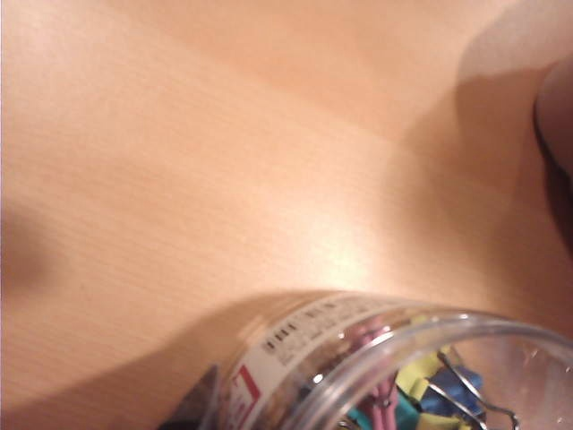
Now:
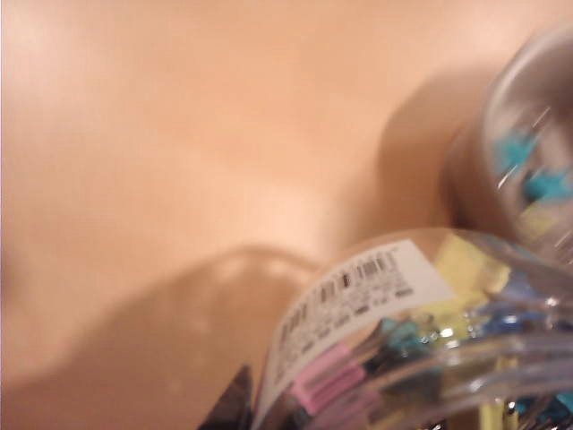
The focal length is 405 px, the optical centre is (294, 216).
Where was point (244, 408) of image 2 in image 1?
on the gripper
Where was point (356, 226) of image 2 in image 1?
[431, 175]
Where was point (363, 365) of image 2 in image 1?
moved
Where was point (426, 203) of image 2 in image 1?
[515, 148]
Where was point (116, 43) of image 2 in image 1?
out of view
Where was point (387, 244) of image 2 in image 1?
moved
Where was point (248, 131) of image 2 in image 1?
[296, 51]
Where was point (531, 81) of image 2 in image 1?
out of view
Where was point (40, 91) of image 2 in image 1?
out of view
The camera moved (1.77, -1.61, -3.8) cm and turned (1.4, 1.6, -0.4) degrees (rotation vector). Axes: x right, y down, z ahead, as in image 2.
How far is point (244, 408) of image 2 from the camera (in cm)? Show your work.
In image 1: it moves with the camera, so can't triangulate
Estimated depth ≈ 8.1 cm
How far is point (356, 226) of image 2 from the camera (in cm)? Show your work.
In image 1: (431, 175)
Lens distortion: small
With the camera's turn undone = (431, 175) rotated by (-1.4, -1.6, 0.4) degrees = (418, 186)
Parallax in x = 418 - 356 = 62 px
Pixels from centre = 418 - 294 = 124 px
Depth = (focal length * move right - pixels from centre * move ahead) / parallax = (405 * 1.77 - 124 * (-3.8)) / 62 = (716.85 - (-471.2)) / 62 = 1188.05 / 62 = 19.2 cm
